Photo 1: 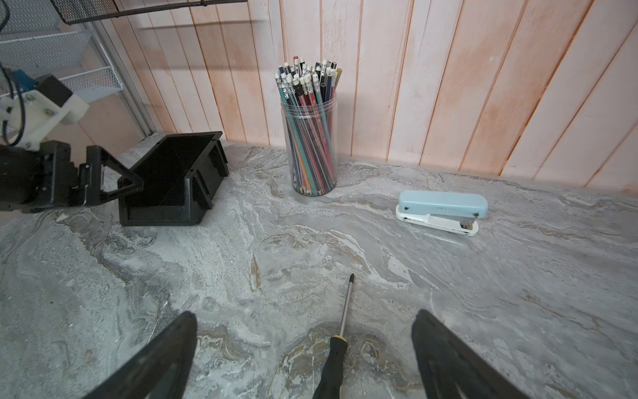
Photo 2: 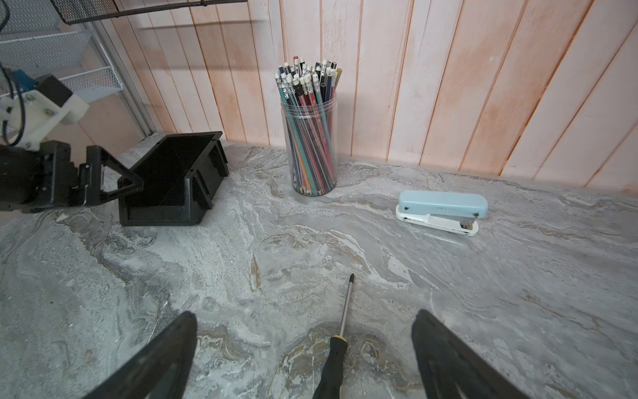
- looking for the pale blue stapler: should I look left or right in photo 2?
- Right
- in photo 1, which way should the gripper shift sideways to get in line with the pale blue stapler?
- Right
